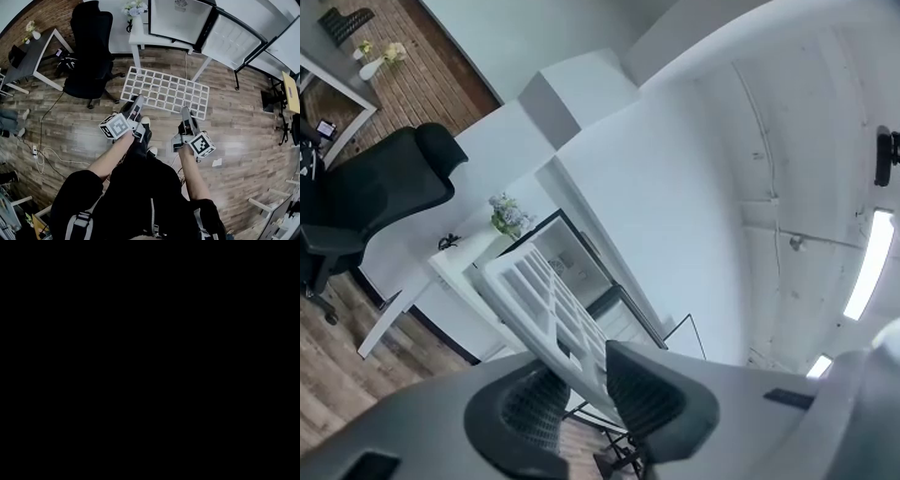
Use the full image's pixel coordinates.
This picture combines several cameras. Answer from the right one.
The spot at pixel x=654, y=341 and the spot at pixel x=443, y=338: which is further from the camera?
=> The spot at pixel x=443, y=338
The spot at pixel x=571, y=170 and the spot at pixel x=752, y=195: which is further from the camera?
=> The spot at pixel x=752, y=195
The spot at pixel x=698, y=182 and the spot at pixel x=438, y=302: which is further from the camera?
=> The spot at pixel x=698, y=182
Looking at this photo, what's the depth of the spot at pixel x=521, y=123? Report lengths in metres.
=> 0.861 m
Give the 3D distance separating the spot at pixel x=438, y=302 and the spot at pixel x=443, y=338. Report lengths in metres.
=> 0.286 m
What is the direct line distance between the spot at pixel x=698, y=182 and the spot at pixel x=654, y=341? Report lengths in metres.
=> 1.373 m
